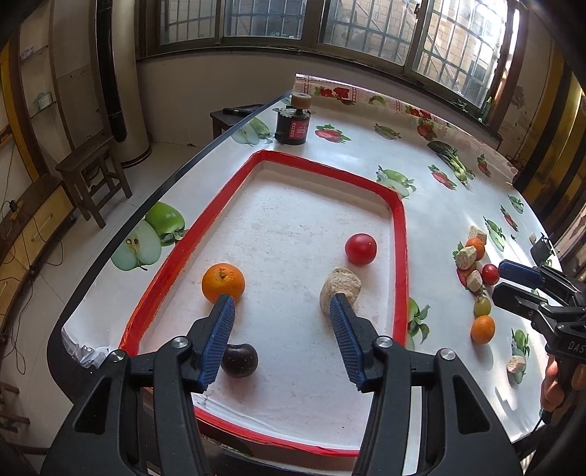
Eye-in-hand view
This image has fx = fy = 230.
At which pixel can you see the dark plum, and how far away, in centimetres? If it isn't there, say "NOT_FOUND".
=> x=240, y=360, 13.8 cm
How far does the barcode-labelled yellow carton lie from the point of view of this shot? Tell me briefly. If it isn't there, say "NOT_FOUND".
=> NOT_FOUND
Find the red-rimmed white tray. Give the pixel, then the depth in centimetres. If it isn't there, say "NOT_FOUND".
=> x=400, y=234, 23.6 cm
